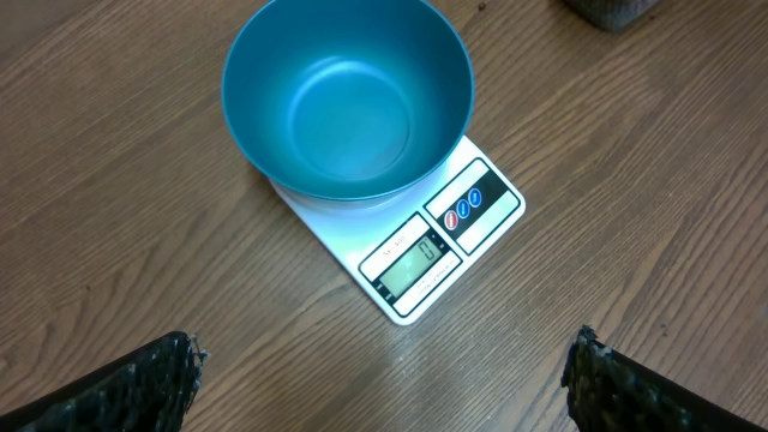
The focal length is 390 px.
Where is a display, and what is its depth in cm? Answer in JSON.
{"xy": [399, 277], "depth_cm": 30.7}
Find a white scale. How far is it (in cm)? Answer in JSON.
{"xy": [406, 239], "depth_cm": 31.2}
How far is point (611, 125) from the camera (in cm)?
37.1
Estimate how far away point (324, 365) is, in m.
0.304
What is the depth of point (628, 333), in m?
0.320
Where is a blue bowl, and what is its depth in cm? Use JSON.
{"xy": [348, 82], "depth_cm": 32.4}
